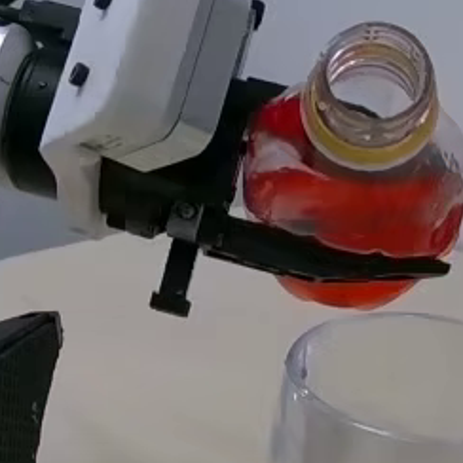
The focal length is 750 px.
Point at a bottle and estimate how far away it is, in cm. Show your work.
Position in the image: (357, 164)
Opposite edges: (348, 250), (376, 24)
Size in pixels = √((376 − 348)² + (250 − 24)²) = 228 px
Physical size ≈ 5.9 cm
Distance from the camera = focal length × physical size / size in pixels = 750 × 5.9 / 228 = 19.4 cm
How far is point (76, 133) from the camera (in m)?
0.185
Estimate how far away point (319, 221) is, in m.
0.201
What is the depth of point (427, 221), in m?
0.198
